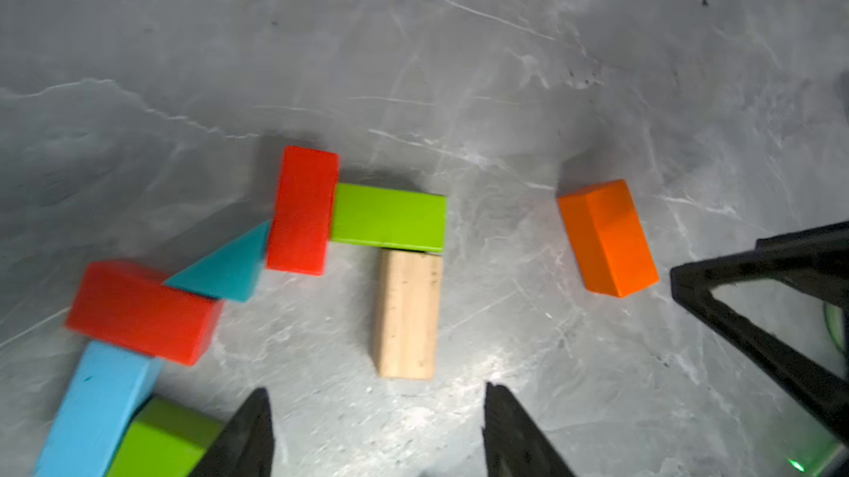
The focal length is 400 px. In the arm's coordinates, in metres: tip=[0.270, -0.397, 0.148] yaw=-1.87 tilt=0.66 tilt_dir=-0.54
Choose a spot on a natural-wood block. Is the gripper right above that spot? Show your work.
Natural-wood block: at (407, 320)
Going straight down, the gripper lands at: (348, 317)
Offset right in the image ≈ 0.027 m
Offset up in the image ≈ 0.002 m
Image right, in the arm's axes = (cos(yaw), sin(yaw)) = (cos(-1.87), sin(-1.87)) = (-0.295, -0.956)
Image up, in the arm's axes = (-sin(yaw), cos(yaw)) = (0.956, -0.295)
Move = offset right · image right + offset up · image up = 0.027 · (-0.295, -0.956) + 0.002 · (0.956, -0.295) = (-0.006, -0.026) m
Target = tip + move = (0.270, -0.397) + (-0.006, -0.026) = (0.264, -0.423) m
Distance to move = √((-0.006)² + (-0.026)²) = 0.027 m
Lined up (within 0.02 m)? 0.027 ≥ 0.02, so no
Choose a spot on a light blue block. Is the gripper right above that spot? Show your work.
Light blue block: at (111, 384)
Going straight down, the gripper lands at: (348, 317)
Offset right in the image ≈ -0.108 m
Offset up in the image ≈ -0.019 m
Image right, in the arm's axes = (cos(yaw), sin(yaw)) = (cos(-1.87), sin(-1.87)) = (-0.295, -0.956)
Image up, in the arm's axes = (-sin(yaw), cos(yaw)) = (0.956, -0.295)
Move = offset right · image right + offset up · image up = -0.108 · (-0.295, -0.956) + (-0.019) · (0.956, -0.295) = (0.014, 0.109) m
Target = tip + move = (0.270, -0.397) + (0.014, 0.109) = (0.284, -0.288) m
Distance to move = √(0.014² + 0.109²) = 0.110 m
Lined up (within 0.02 m)? 0.110 ≥ 0.02, so no
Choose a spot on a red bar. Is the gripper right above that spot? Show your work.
Red bar: at (308, 177)
Going straight down, the gripper lands at: (348, 317)
Offset right in the image ≈ -0.025 m
Offset up in the image ≈ 0.070 m
Image right, in the arm's axes = (cos(yaw), sin(yaw)) = (cos(-1.87), sin(-1.87)) = (-0.295, -0.956)
Image up, in the arm's axes = (-sin(yaw), cos(yaw)) = (0.956, -0.295)
Move = offset right · image right + offset up · image up = -0.025 · (-0.295, -0.956) + 0.070 · (0.956, -0.295) = (0.074, 0.003) m
Target = tip + move = (0.270, -0.397) + (0.074, 0.003) = (0.344, -0.394) m
Distance to move = √(0.074² + 0.003²) = 0.074 m
Lined up (within 0.02 m)? 0.074 ≥ 0.02, so no
